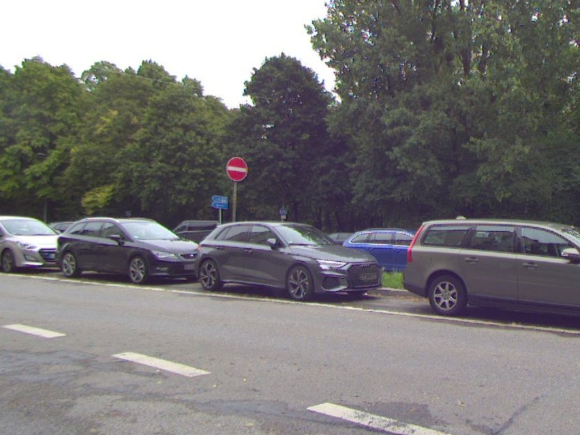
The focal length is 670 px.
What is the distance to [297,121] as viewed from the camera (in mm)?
54074

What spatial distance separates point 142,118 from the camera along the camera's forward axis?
64445mm

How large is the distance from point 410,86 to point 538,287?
120ft

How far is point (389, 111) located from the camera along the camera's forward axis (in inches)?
1749

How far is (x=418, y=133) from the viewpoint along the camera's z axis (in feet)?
143

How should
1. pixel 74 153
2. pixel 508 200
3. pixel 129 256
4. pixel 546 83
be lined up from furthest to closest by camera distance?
1. pixel 74 153
2. pixel 508 200
3. pixel 546 83
4. pixel 129 256

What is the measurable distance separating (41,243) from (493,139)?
31607 millimetres

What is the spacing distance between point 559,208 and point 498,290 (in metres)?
38.8

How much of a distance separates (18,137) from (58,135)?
12.1ft

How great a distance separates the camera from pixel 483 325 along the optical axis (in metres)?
8.81

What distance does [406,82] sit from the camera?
155 feet

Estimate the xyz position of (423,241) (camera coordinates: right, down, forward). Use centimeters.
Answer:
(218, 36, 1074)

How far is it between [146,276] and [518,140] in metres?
33.5

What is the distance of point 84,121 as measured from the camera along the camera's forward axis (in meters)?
68.4

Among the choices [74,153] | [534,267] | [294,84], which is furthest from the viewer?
[74,153]

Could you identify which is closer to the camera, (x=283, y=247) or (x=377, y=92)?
(x=283, y=247)

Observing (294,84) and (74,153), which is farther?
(74,153)

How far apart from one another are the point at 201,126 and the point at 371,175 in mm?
19365

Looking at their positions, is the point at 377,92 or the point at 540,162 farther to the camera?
the point at 377,92

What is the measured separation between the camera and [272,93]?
54038 mm

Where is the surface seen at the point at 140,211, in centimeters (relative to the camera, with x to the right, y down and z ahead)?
(-1505, -61, 7133)

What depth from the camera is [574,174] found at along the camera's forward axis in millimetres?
43665

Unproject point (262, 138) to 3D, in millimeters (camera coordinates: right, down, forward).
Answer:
(-2005, -5857, 52560)
